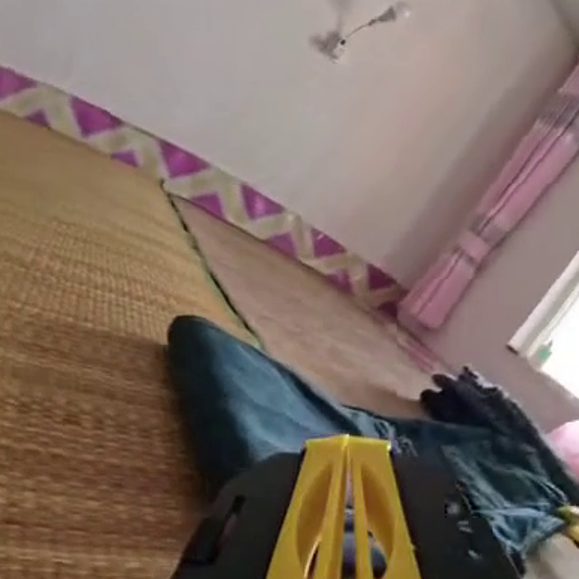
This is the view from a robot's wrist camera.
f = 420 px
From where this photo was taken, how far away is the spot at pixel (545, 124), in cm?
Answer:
259
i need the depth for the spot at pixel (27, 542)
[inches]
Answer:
8
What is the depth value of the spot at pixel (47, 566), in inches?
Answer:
8
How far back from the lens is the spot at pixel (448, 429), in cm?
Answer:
78
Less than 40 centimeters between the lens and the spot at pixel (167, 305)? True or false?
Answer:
False
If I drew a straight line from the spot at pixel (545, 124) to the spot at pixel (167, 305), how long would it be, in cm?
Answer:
298
